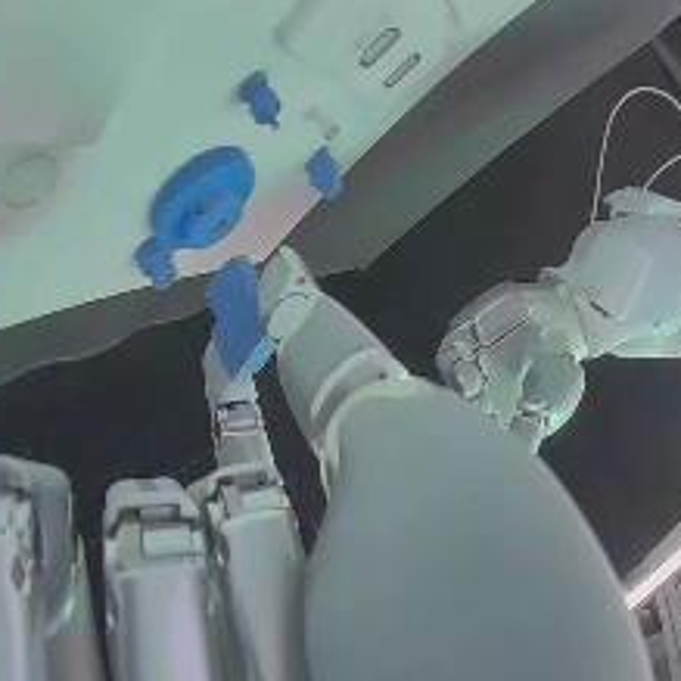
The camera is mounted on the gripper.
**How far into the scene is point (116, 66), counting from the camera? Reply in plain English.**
Approximately 11 cm.

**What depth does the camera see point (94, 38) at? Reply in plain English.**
Somewhere near 10 cm.

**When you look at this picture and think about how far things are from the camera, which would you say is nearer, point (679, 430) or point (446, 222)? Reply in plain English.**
Point (446, 222) is the nearer one.

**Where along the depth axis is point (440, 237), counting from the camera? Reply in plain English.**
Its depth is about 78 cm.

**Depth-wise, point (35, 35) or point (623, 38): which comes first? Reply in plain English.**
Should be point (35, 35).

